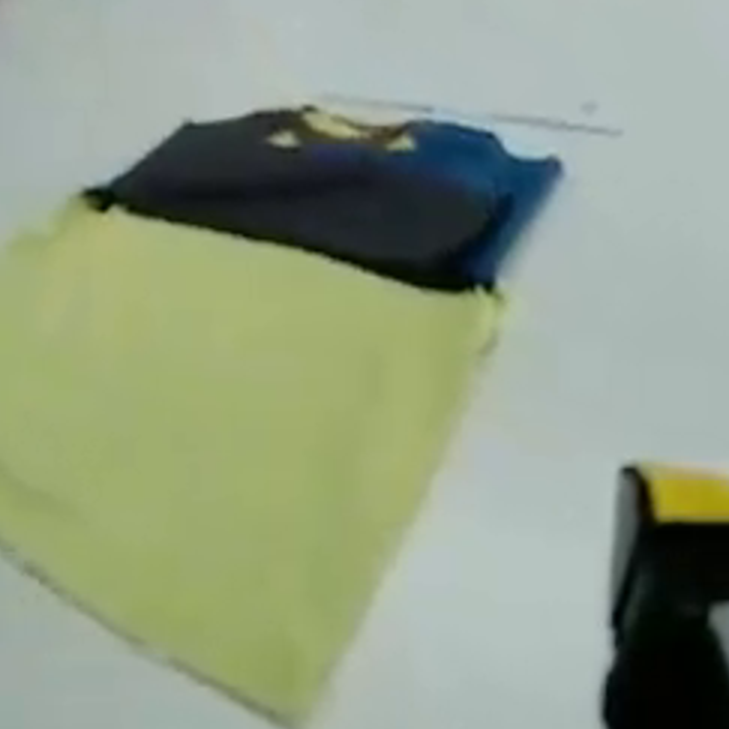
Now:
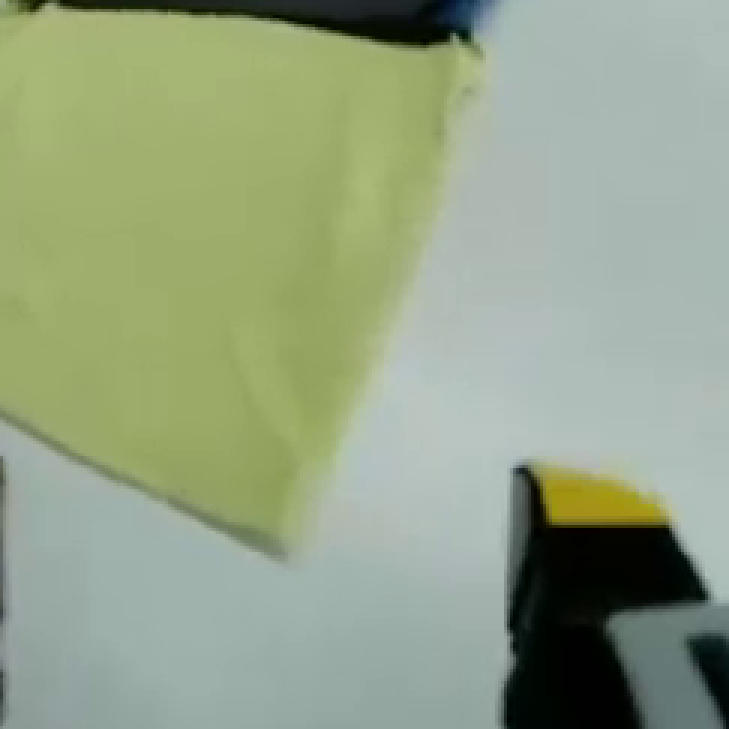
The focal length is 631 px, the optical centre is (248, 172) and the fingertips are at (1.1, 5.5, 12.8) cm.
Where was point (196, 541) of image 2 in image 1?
[226, 713]
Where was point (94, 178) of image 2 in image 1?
[155, 403]
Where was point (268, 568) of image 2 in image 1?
out of view
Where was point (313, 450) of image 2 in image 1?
[327, 650]
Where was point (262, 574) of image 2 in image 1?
out of view
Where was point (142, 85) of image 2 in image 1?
[200, 312]
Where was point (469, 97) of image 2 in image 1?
[490, 349]
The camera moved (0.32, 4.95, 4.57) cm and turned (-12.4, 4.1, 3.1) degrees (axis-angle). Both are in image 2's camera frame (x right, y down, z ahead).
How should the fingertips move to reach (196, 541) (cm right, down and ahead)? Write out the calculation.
In image 1: (226, 713)
Lens distortion: too large to triangulate
Depth by eye ≈ 15.1 cm
Right of the camera ≈ -1.4 cm
Down from the camera ≈ 10.1 cm
From the fingertips = (right, down, depth) − fingertips = (-1.4, 10.1, 15.1) − (1.1, 5.5, 12.8) = (-2.5, 4.6, 2.3) cm
Would the fingertips close on that exact spot? no
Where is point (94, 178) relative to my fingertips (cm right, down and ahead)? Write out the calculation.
In image 1: (155, 403)
Lens distortion: too large to triangulate
Depth by eye ≈ 27.2 cm
Right of the camera ≈ -6.8 cm
Down from the camera ≈ 0.2 cm
From the fingertips = (right, down, depth) − fingertips = (-6.8, 0.2, 27.2) − (1.1, 5.5, 12.8) = (-7.9, -5.3, 14.4) cm
Would the fingertips close on that exact spot? no
